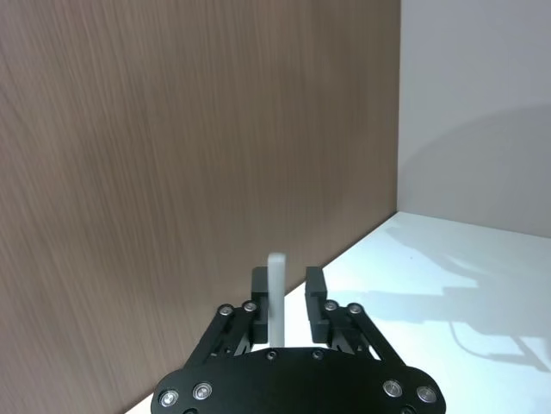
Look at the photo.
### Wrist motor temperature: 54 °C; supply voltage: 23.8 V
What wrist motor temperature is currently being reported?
The reported wrist motor temperature is 54 °C.

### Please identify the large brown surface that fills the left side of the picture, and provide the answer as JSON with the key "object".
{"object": "wood-grain panel"}

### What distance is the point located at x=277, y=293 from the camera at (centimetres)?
16.5 cm.

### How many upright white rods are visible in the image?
There is one upright white rod in the image.

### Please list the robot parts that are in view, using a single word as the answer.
Gripper

